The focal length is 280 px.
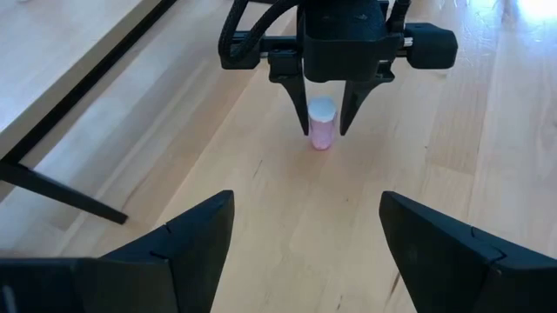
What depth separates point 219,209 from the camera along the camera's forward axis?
0.089m

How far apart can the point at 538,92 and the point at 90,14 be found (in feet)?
1.527

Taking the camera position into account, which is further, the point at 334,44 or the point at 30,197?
the point at 30,197

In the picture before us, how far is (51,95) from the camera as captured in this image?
8.22 inches

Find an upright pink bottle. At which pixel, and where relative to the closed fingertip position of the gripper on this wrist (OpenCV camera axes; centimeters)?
(322, 123), offset (2.9, -5.3, 15.9)

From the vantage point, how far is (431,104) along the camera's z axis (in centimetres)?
32.3

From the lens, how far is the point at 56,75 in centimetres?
21.3

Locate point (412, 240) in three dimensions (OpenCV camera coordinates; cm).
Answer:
(3.9, 2.4, 8.3)

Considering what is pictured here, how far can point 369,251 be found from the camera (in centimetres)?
25.3

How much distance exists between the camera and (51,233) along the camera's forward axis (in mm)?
312

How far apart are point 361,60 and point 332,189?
0.149 metres

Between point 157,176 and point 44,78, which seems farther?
point 157,176

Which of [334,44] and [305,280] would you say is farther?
[305,280]

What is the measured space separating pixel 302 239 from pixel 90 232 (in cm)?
23.2

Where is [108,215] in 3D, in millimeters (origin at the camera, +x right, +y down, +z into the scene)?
(-176, 57, 285)

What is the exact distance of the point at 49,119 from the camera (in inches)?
16.10

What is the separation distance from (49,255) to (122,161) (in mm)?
123

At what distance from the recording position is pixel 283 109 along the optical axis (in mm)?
353
